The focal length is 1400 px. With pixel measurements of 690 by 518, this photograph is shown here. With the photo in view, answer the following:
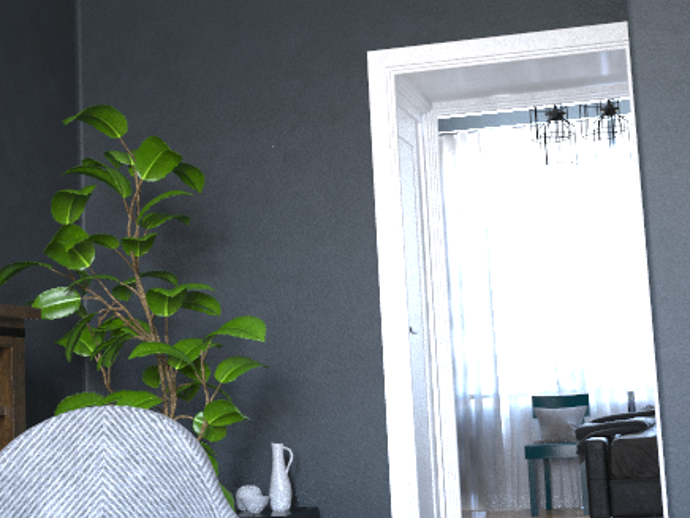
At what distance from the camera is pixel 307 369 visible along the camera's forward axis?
19.5 feet

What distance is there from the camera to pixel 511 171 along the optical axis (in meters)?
10.4

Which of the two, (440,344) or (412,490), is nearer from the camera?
(412,490)

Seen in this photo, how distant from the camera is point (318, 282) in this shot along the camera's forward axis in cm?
596

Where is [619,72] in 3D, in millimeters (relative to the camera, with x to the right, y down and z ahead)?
(1249, -851, 6374)

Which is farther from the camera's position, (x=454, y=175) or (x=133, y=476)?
(x=454, y=175)

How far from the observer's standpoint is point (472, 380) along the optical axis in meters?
10.4

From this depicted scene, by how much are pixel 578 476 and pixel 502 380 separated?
0.85 m

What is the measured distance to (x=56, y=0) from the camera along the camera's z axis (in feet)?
20.2

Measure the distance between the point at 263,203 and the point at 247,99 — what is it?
0.47 metres

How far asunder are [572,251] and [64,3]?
5017 mm

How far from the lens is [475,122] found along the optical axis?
10731 millimetres

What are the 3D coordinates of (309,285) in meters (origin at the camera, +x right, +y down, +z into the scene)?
(-0.15, 0.11, 5.97)

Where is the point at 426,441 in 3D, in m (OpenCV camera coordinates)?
(0.37, 0.83, 6.44)

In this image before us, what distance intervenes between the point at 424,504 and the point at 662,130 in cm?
242

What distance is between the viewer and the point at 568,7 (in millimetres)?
5783

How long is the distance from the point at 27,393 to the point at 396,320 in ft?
5.01

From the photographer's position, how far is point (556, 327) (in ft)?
33.4

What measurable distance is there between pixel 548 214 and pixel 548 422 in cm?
151

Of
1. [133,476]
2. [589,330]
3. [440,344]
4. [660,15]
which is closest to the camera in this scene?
[133,476]

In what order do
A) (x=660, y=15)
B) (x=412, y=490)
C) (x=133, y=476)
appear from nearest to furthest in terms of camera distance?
(x=133, y=476)
(x=660, y=15)
(x=412, y=490)

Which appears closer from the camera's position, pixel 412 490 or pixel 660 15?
pixel 660 15

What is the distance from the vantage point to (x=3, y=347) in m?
4.71
